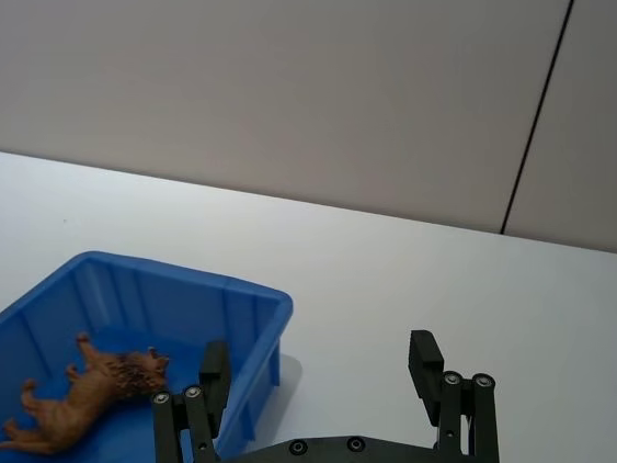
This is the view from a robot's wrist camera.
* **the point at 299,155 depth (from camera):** 21.3 in
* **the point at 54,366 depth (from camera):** 12.2 in
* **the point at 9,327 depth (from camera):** 10.8 in
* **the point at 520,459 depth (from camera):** 11.0 in
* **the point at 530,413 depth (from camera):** 12.1 in
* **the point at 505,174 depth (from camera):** 18.9 in
